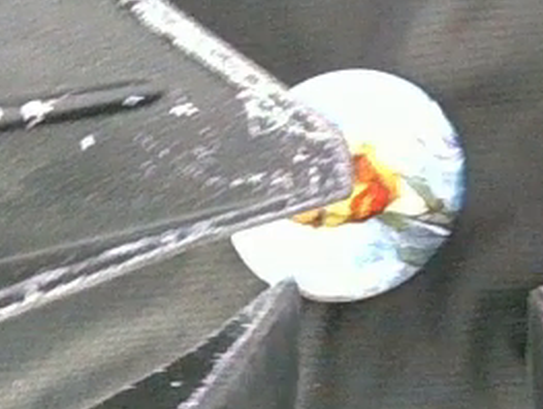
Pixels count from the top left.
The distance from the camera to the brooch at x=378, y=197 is 151 mm.
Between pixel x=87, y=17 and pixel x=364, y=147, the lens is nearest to pixel x=87, y=17.
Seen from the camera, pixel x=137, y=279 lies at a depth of 169 mm.
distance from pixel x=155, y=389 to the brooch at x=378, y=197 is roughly 66 mm
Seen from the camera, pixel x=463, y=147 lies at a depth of 147 mm.
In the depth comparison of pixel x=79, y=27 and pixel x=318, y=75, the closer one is pixel x=79, y=27.
